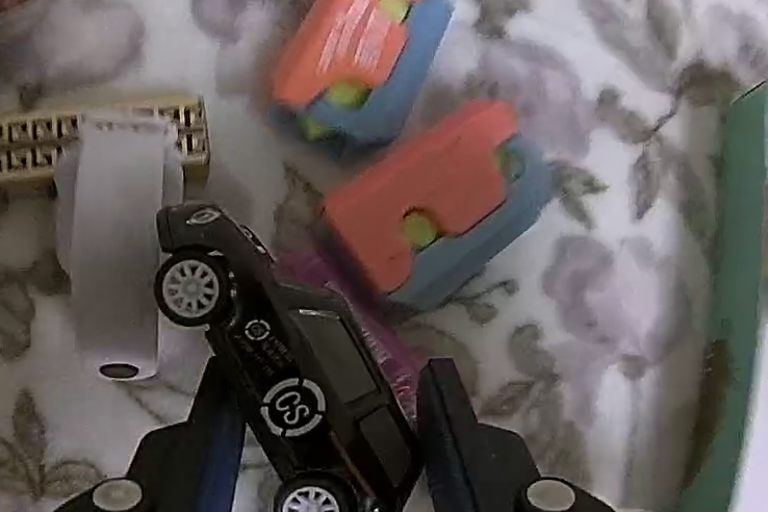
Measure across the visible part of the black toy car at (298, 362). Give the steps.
True size ≈ 2.4 cm
Endpoints: (238, 396), (358, 330)
Size in pixels = sqrt((358 - 238)^2 + (396 - 330)^2) = 137 px
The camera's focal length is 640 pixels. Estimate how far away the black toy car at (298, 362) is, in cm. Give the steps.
Depth = focal length * true size / size in pixels = 640 * 2.4 / 137 = 11.2 cm
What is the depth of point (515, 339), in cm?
19.0
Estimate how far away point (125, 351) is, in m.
0.134
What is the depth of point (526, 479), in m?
0.083
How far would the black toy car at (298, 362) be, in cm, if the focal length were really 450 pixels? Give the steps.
Depth = focal length * true size / size in pixels = 450 * 2.4 / 137 = 7.9 cm
